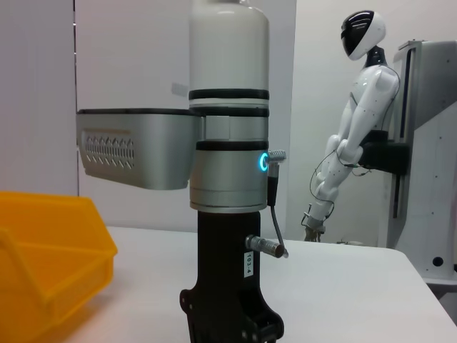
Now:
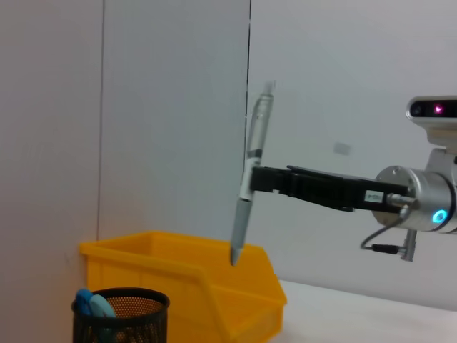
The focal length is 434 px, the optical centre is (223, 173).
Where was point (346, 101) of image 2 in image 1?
[181, 38]
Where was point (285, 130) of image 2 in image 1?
[119, 69]
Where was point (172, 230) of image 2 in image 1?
out of view
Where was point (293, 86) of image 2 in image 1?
[125, 20]
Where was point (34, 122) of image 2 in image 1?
out of view
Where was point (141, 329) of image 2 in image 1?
out of view
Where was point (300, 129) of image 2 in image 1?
[136, 68]
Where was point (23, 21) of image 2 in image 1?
out of view
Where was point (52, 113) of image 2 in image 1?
out of view
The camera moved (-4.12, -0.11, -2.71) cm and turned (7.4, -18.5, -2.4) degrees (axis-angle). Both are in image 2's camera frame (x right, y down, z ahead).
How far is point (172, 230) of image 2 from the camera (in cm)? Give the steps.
Same point in image 1: out of view, so can't triangulate
Estimated depth ≈ 70.0 cm
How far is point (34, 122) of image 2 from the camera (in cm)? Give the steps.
Same point in image 1: out of view, so can't triangulate
Estimated depth ≈ 46.8 cm
